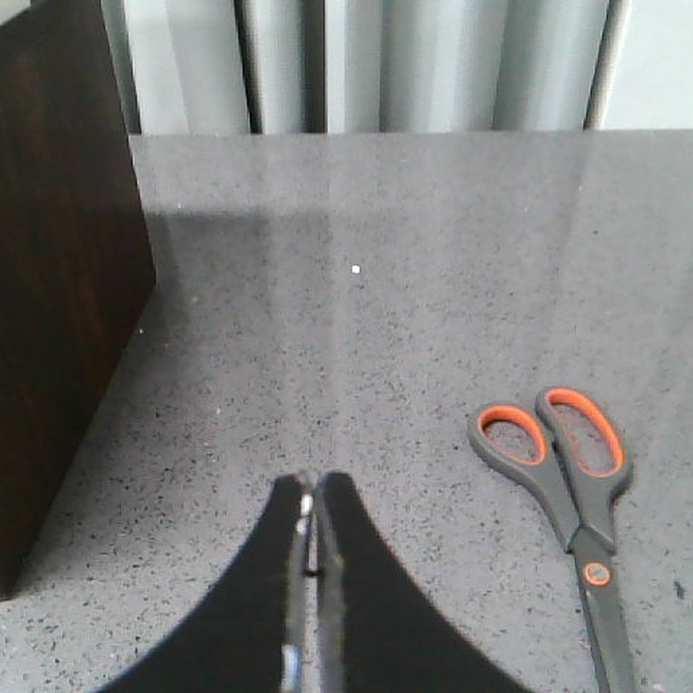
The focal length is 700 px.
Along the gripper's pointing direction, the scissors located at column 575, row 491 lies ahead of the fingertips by 19.7 centimetres.
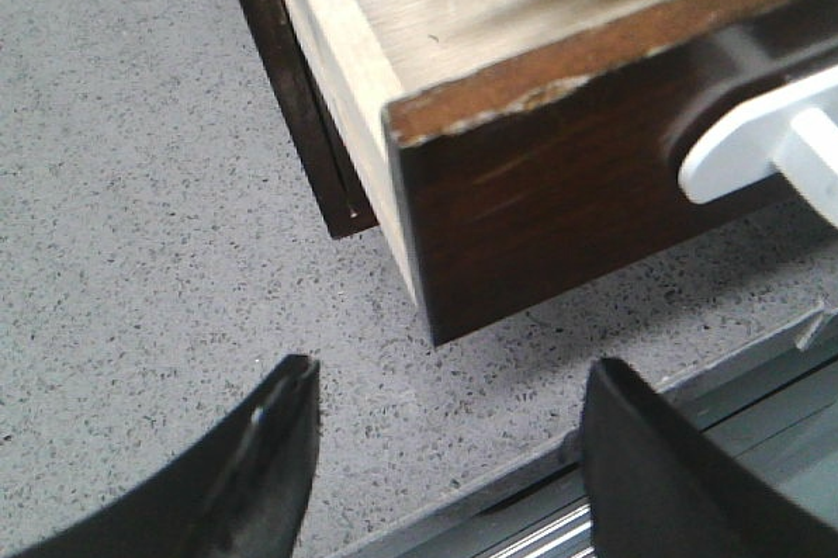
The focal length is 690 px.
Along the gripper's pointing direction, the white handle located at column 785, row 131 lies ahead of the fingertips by 3.5 centimetres.
